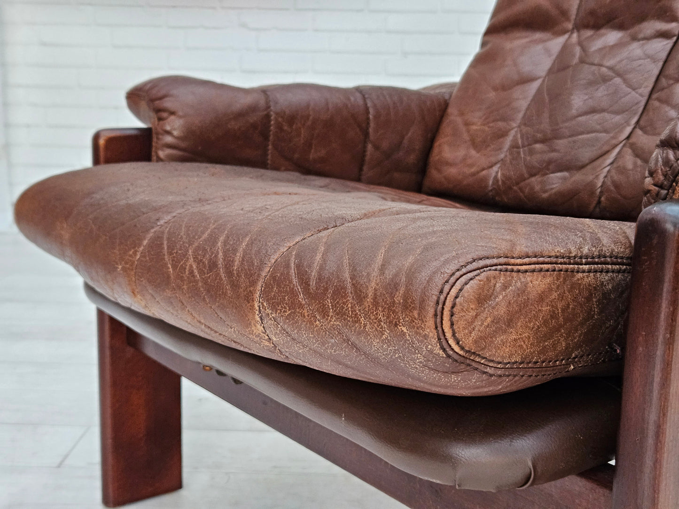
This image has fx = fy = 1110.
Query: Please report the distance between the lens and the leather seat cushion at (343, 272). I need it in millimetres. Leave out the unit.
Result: 907
